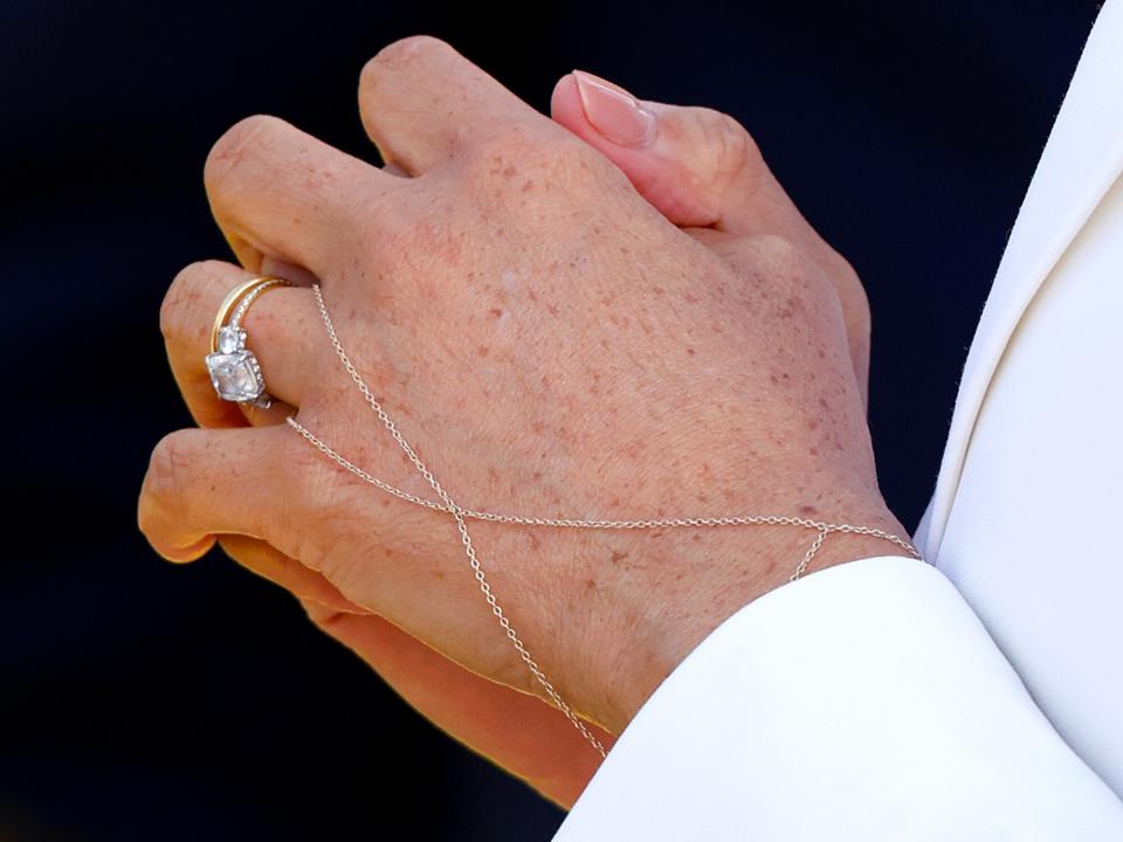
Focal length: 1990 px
Input: Can you tell how far the diamond engagement ring at pixel (234, 350) is from the camera? Roughly is fine. Say it as you would aloud.
Output: thirty-three centimetres
